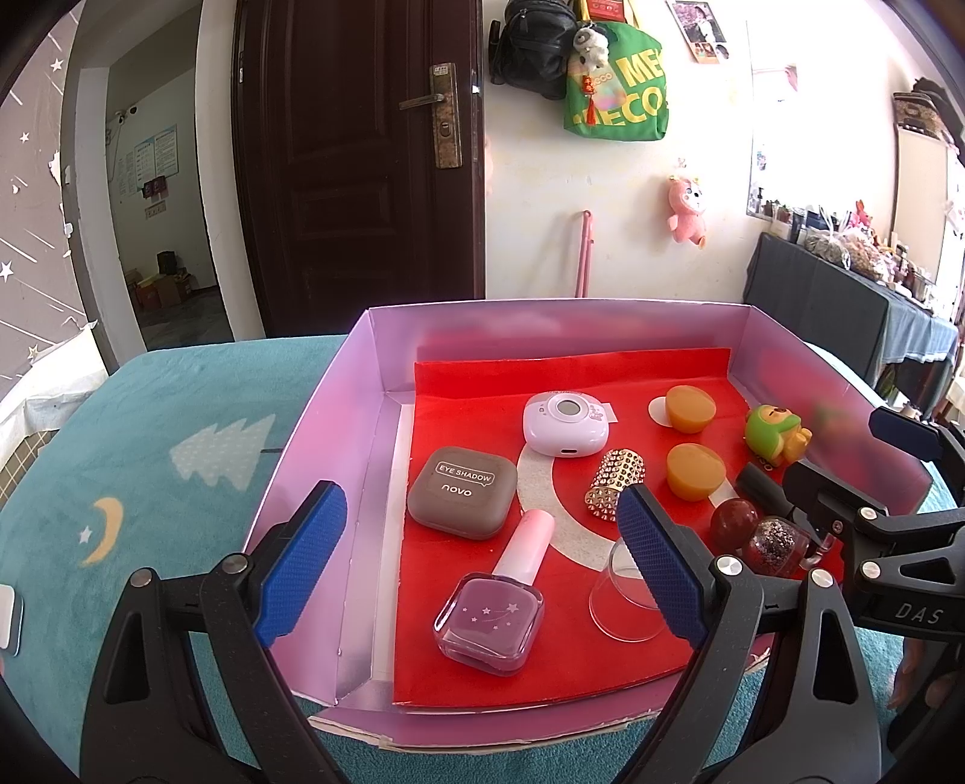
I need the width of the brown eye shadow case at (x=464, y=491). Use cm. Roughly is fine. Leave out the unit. 5
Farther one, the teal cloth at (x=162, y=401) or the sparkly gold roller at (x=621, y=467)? teal cloth
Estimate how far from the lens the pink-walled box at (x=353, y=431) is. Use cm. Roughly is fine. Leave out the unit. 20
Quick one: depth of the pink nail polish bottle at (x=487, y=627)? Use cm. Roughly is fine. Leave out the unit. 11
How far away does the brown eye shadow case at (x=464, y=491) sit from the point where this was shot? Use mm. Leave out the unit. 171
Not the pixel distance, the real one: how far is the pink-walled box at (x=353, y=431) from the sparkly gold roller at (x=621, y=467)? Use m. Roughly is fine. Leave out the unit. 0.14
